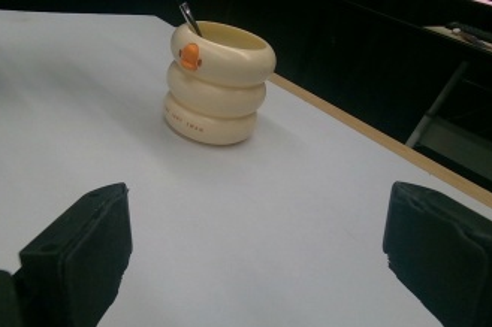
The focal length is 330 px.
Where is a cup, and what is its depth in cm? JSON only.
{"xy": [220, 69], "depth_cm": 28.3}
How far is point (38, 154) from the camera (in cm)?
26.5
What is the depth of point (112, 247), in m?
0.080
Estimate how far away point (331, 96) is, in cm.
173.7
